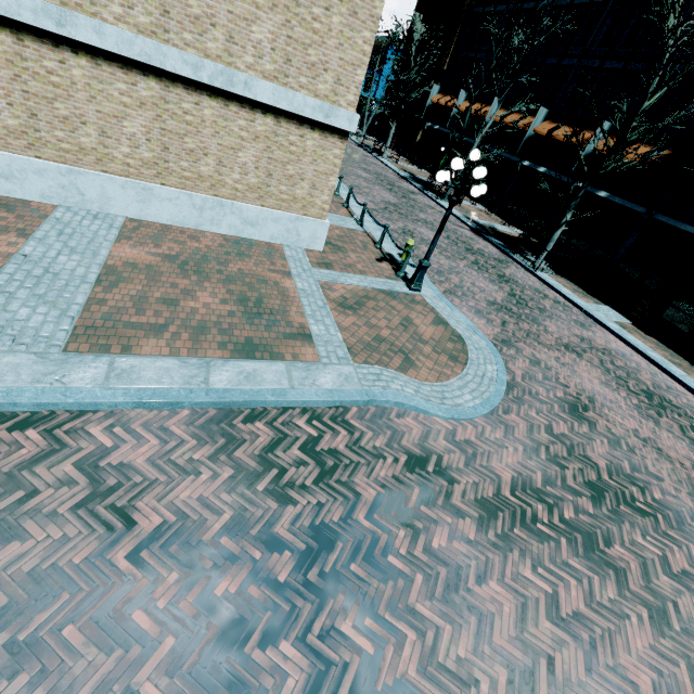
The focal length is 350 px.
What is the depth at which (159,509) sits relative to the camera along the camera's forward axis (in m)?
3.70

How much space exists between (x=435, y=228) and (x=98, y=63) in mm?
14106

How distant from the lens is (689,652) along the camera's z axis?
13.9 ft

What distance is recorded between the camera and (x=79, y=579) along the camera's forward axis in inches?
121

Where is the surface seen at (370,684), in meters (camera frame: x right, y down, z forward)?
(0.21, 3.03, 3.11)

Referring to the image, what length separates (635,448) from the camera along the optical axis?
7367mm

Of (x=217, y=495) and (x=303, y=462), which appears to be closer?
(x=217, y=495)

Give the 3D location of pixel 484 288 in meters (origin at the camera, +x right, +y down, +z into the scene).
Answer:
(4.90, -2.07, 12.41)

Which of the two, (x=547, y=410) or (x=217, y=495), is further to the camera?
(x=547, y=410)

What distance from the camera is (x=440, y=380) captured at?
7.12 m

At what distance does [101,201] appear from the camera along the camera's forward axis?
795 cm

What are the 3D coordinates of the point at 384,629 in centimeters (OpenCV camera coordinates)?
(37, 282, 347)

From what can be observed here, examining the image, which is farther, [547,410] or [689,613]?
[547,410]

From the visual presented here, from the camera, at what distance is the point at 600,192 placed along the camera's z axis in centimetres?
1955

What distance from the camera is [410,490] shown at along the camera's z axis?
483cm

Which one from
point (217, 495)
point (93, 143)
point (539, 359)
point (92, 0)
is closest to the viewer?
point (217, 495)

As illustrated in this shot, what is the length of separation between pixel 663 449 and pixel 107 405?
1062cm

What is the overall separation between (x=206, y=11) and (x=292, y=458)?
829 centimetres

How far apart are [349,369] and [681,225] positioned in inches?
763

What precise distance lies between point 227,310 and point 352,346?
2512 mm

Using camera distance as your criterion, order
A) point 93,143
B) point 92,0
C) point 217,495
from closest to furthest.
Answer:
point 217,495 → point 92,0 → point 93,143

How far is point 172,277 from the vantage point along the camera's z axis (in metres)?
6.93

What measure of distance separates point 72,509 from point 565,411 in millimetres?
8660
